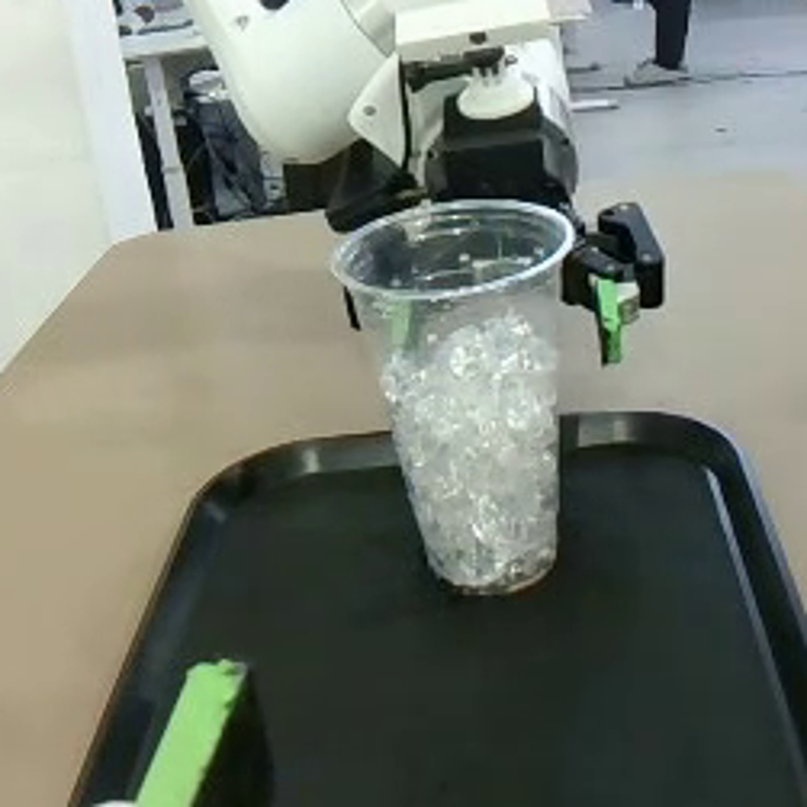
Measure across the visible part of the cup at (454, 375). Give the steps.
Real size ≈ 15.2 cm
Edge pixels: (454, 200), (454, 586)
Size in pixels = 586 − 200 = 386 px
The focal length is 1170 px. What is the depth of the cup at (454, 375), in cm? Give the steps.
Distance from the camera = focal length × real size / size in pixels = 1170 × 15.2 / 386 = 46.1 cm
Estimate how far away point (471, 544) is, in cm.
44.7
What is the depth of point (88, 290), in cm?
89.0
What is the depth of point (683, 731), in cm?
36.8
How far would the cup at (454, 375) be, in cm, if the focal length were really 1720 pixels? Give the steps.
Distance from the camera = focal length × real size / size in pixels = 1720 × 15.2 / 386 = 67.7 cm
